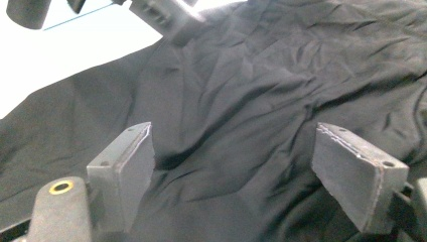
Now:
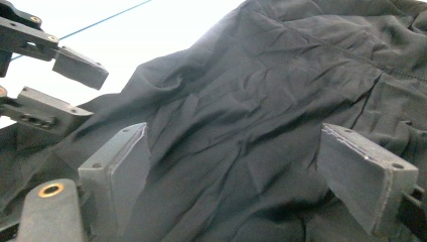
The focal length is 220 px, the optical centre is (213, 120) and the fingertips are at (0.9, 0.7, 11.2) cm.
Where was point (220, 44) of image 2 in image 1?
[269, 12]
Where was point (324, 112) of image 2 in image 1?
[388, 84]
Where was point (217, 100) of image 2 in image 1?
[270, 69]
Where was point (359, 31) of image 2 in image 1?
[418, 9]
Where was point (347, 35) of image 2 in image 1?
[407, 12]
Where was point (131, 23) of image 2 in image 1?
out of view
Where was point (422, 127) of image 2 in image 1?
out of view
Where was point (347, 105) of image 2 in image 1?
[412, 79]
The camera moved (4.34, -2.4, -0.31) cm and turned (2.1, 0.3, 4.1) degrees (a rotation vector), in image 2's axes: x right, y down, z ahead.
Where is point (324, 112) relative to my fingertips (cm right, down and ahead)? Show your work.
Match in image 1: (388, 84)
Lens distortion: small
With the camera's turn undone = (388, 84) rotated by (-2.1, -0.3, -4.1) degrees = (382, 80)
Parallax in x = 382 − 324 = 58 px
Pixels from centre = 382 − 213 = 169 px
Depth = (focal length × move right − pixels from centre × move ahead) ÷ parallax = (220 × 4.34 − 169 × (-0.31)) ÷ 58 = (954.8 − (-52.39)) ÷ 58 = 1007.19 ÷ 58 = 17.4 cm
Right of the camera = (x − centre x) × depth ÷ focal length = (324 − 213) × 17.4 ÷ 220 = 8.8 cm
Down from the camera = (y − centre y) × depth ÷ focal length = (112 − 120) × 17.4 ÷ 220 = -0.6 cm
Offset = (right, down, depth) − fingertips = (8.8, -0.6, 17.4) − (0.9, 0.7, 11.2) = (7.9, -1.3, 6.2) cm
Between the fingers? no
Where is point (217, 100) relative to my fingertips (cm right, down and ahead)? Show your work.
Match in image 1: (270, 69)
Lens distortion: small
With the camera's turn undone = (270, 69) rotated by (-2.1, -0.3, -4.1) degrees = (265, 74)
Parallax in x = 265 − 217 = 48 px
Pixels from centre = 265 − 213 = 52 px
Depth = (focal length × move right − pixels from centre × move ahead) ÷ parallax = (220 × 4.34 − 52 × (-0.31)) ÷ 48 = (954.8 − (-16.12)) ÷ 48 = 970.92 ÷ 48 = 20.2 cm
Right of the camera = (x − centre x) × depth ÷ focal length = (217 − 213) × 20.2 ÷ 220 = 0.4 cm
Down from the camera = (y − centre y) × depth ÷ focal length = (100 − 120) × 20.2 ÷ 220 = -1.8 cm
Offset = (right, down, depth) − fingertips = (0.4, -1.8, 20.2) − (0.9, 0.7, 11.2) = (-0.5, -2.5, 9.0) cm
Between the fingers? no
